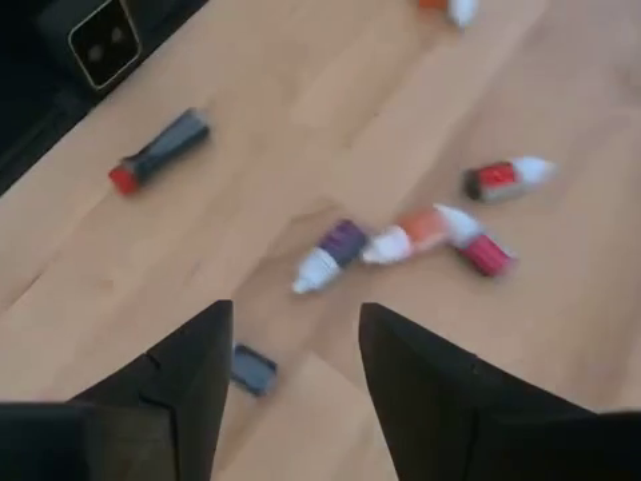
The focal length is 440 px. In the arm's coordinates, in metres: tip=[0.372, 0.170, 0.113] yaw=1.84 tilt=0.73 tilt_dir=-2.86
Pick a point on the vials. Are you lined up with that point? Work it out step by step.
Vials: at (341, 247)
Going straight down, the gripper lands at: (286, 365)
Offset right in the image ≈ 0.029 m
Offset up in the image ≈ 0.059 m
Image right, in the arm's axes = (cos(yaw), sin(yaw)) = (cos(1.84), sin(1.84)) = (-0.266, 0.964)
Image up, in the arm's axes = (-sin(yaw), cos(yaw)) = (-0.964, -0.266)
Move = offset right × image right + offset up × image up = 0.029 × (-0.266, 0.964) + 0.059 × (-0.964, -0.266) = (-0.065, 0.012) m
New position = tip + move = (0.372, 0.170) + (-0.065, 0.012) = (0.307, 0.182) m
Length of the move = √((-0.065)² + 0.012²) = 0.066 m
Lined up (within 0.02 m)? 0.066 ≥ 0.02, so no
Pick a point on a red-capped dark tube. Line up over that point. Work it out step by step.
Red-capped dark tube: at (158, 151)
Going straight down, the gripper lands at: (286, 365)
Offset right in the image ≈ -0.072 m
Offset up in the image ≈ 0.117 m
Image right, in the arm's axes = (cos(yaw), sin(yaw)) = (cos(1.84), sin(1.84)) = (-0.266, 0.964)
Image up, in the arm's axes = (-sin(yaw), cos(yaw)) = (-0.964, -0.266)
Move = offset right × image right + offset up × image up = -0.072 × (-0.266, 0.964) + 0.117 × (-0.964, -0.266) = (-0.094, -0.101) m
New position = tip + move = (0.372, 0.170) + (-0.094, -0.101) = (0.278, 0.069) m
Length of the move = √((-0.094)² + (-0.101)²) = 0.138 m
Lined up before moving (within 0.02 m)? 0.138 ≥ 0.02, so no
